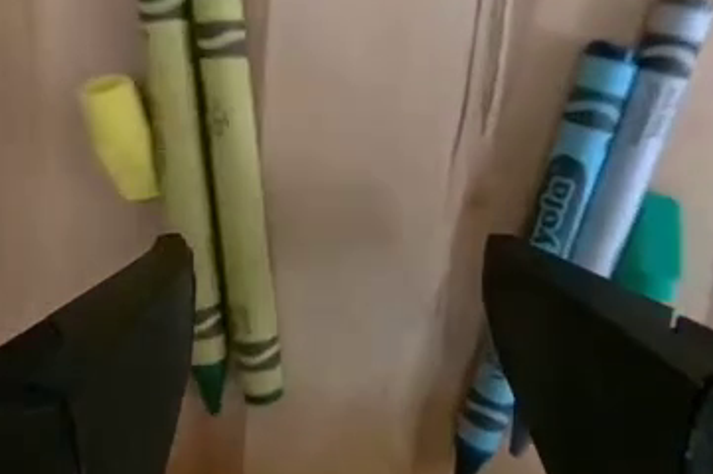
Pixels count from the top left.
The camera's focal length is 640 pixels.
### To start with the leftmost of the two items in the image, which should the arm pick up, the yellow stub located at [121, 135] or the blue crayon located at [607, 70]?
the yellow stub

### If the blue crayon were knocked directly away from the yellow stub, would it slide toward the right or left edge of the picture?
right

